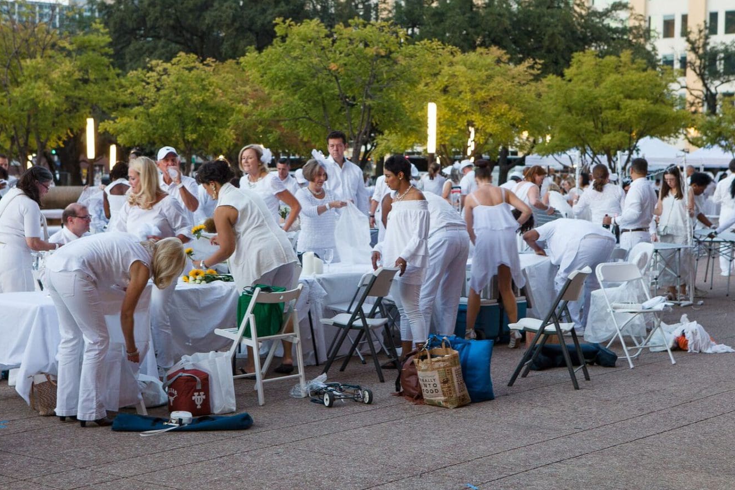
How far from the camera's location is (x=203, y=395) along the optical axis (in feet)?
23.5

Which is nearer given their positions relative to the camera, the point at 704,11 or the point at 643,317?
the point at 643,317

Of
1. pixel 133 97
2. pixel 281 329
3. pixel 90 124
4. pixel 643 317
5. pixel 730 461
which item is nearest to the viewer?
pixel 730 461

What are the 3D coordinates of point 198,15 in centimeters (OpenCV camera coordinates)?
(-777, -1053, 4836)

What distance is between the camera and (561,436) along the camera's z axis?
6642 mm

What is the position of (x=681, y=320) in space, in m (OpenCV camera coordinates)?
(3.13, 0.75, 10.56)

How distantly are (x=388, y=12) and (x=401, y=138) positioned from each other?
46.0ft

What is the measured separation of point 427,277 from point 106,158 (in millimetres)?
55125

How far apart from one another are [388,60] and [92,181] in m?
10.2

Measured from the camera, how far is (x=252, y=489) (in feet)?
17.7

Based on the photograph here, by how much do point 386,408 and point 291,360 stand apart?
1.65 metres

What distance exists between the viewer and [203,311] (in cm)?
874

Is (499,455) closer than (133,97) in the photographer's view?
Yes

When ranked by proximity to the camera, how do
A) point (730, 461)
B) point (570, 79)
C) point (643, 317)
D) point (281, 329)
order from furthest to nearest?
point (570, 79)
point (643, 317)
point (281, 329)
point (730, 461)

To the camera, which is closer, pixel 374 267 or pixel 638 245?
pixel 374 267

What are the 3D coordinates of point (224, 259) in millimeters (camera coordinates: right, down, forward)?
(-1121, 116, 8248)

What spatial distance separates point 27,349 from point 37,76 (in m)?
22.9

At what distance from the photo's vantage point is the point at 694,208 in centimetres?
1485

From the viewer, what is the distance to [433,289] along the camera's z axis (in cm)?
905

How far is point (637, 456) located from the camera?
6112 millimetres

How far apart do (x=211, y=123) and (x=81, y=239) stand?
3096cm

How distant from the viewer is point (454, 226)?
9.08 m

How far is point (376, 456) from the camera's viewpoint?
6.11m
